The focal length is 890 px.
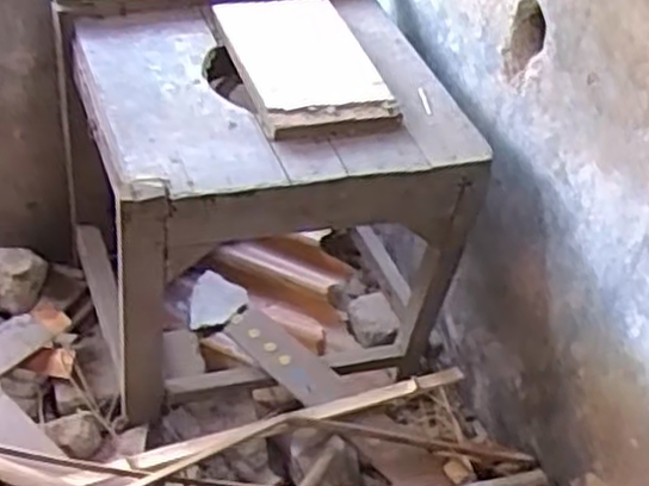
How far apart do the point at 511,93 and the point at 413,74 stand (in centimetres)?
12.1

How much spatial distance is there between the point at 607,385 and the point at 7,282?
834 millimetres

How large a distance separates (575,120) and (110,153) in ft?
1.611

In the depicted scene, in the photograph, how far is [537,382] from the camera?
43.82 inches

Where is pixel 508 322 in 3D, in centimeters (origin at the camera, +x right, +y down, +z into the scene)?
(24.4, 10.5, 117.1)

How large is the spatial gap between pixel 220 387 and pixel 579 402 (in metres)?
0.473

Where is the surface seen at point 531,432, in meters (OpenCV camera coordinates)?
(0.267, 0.246, 1.138)

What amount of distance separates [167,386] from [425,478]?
351mm

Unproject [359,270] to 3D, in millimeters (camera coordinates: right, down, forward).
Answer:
(56, 45, 1407)

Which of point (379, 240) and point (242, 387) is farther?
point (379, 240)

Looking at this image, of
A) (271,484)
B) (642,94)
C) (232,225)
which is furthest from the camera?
(271,484)

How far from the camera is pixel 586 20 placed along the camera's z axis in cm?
89.8

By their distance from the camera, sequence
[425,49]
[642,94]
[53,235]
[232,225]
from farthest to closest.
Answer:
[53,235], [425,49], [232,225], [642,94]

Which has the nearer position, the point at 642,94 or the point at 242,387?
the point at 642,94

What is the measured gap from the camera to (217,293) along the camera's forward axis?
134.3cm

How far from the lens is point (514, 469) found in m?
1.133

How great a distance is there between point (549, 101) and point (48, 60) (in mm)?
608

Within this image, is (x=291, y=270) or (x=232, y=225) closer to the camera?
(x=232, y=225)

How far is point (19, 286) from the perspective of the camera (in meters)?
1.279

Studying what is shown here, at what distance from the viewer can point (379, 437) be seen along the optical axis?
1116mm

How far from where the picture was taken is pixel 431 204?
999 millimetres

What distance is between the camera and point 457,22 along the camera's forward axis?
3.591ft

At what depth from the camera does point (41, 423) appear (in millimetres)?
1130
